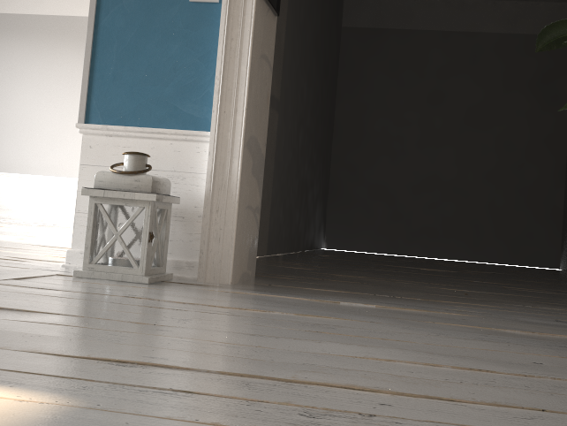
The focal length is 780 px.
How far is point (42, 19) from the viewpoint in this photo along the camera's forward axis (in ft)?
32.2

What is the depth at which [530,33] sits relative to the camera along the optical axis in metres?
8.73

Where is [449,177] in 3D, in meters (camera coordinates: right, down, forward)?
(1.90, -0.41, 8.84)

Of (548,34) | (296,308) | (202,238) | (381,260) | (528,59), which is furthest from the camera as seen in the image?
(528,59)

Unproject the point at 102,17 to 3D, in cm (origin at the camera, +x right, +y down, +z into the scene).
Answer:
(-75, -82, 324)

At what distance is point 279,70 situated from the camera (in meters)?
5.80

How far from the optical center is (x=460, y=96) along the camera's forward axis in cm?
885

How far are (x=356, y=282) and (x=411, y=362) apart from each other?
2237 mm

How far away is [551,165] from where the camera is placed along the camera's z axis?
28.4 feet

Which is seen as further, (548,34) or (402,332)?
(548,34)

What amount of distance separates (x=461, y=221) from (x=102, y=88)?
6255 millimetres

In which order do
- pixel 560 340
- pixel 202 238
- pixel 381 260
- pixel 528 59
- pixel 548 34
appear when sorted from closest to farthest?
1. pixel 560 340
2. pixel 548 34
3. pixel 202 238
4. pixel 381 260
5. pixel 528 59

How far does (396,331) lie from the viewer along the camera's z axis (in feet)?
6.75

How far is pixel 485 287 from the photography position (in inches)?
166

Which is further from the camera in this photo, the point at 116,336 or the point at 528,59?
the point at 528,59

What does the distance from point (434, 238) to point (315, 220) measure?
4.99 feet

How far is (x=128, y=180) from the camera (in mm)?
2862

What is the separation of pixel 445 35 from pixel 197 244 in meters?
6.54

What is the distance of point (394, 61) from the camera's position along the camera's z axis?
8997 mm

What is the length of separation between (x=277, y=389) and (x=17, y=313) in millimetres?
880

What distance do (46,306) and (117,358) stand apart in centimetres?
71

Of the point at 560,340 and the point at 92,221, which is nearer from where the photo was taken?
the point at 560,340

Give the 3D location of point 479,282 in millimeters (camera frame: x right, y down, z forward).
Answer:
(1179, 417, 4704)
